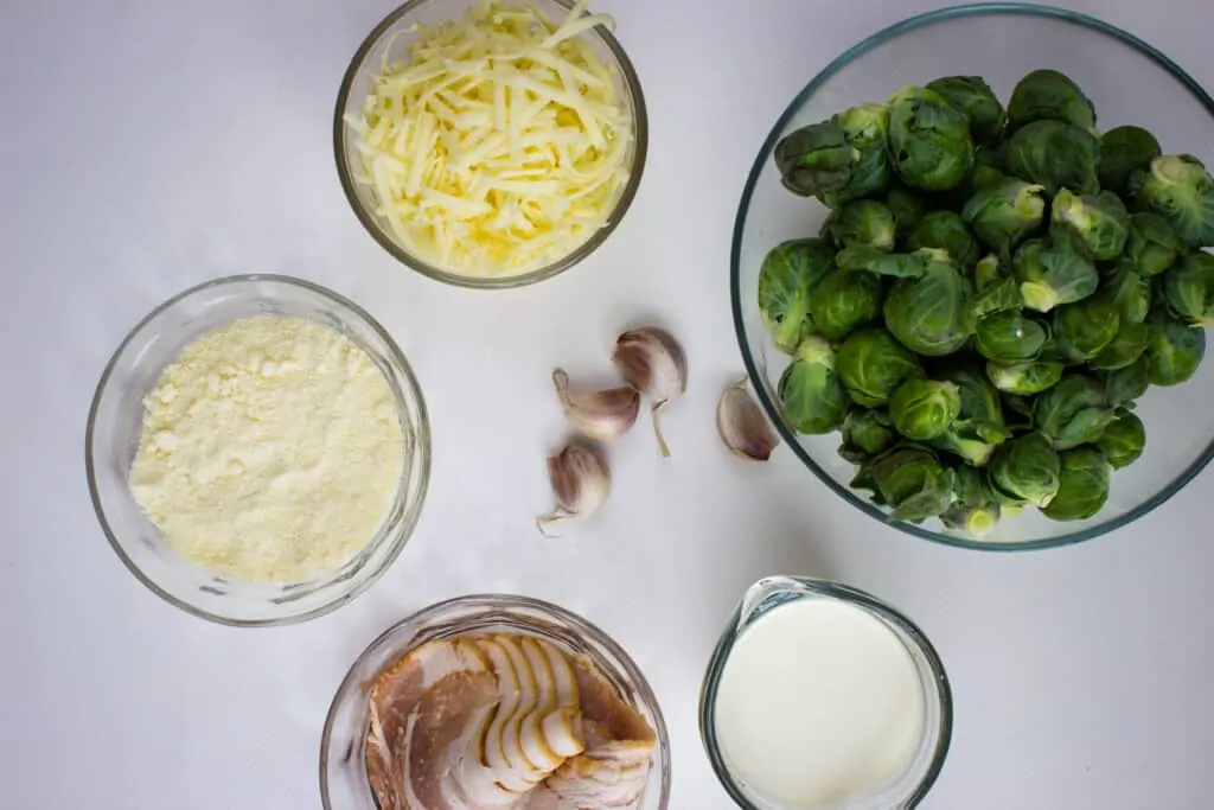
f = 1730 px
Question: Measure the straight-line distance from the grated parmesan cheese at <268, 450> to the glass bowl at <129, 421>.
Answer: 2.1 inches.

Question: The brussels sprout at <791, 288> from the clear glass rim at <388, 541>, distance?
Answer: 6.3 inches.

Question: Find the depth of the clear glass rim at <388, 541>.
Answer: 22.4 inches.

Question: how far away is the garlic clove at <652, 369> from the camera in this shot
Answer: 22.3 inches.

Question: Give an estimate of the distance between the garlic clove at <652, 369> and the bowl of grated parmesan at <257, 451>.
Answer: 5.2 inches.

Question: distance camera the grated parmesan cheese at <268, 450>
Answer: 22.2 inches.

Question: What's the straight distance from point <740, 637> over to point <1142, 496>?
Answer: 5.2 inches.

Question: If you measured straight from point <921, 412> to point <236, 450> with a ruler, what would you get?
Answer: 8.7 inches.

